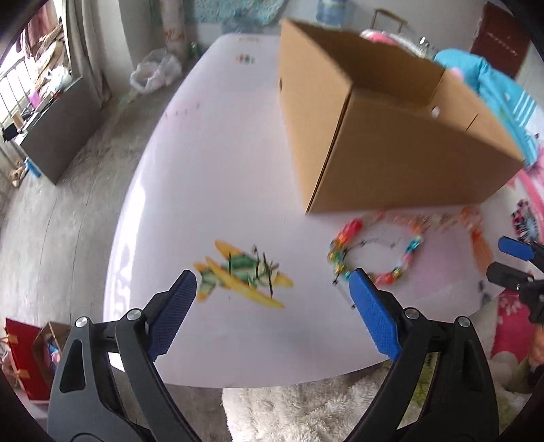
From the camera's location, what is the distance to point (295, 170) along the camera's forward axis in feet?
0.635

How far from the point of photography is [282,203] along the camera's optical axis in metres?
0.178

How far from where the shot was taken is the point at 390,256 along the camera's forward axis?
16.0 cm

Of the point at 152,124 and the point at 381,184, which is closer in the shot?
the point at 381,184

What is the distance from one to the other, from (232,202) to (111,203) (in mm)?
817

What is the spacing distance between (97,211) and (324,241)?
3.070 feet

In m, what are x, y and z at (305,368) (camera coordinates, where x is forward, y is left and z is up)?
(0.118, -0.022, -0.107)

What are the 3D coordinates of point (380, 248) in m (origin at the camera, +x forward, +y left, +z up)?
(0.163, -0.093, -0.028)

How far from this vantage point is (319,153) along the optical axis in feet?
0.408

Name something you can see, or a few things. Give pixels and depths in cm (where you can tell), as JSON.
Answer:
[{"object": "brown cardboard box", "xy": [391, 136], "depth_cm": 9.4}, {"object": "fluffy rug", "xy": [306, 408]}, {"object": "white table", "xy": [218, 177], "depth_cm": 18.6}, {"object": "tassel", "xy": [476, 235]}, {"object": "colourful beaded bracelet", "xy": [374, 258]}]

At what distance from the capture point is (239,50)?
36.6 cm

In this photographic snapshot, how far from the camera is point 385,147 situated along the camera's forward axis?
0.335 feet

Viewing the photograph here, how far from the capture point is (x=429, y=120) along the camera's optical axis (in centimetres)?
8.0

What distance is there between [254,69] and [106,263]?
2.562ft

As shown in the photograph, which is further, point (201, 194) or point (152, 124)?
point (152, 124)

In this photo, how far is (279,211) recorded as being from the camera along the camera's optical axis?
17.4cm

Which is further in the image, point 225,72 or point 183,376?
point 225,72
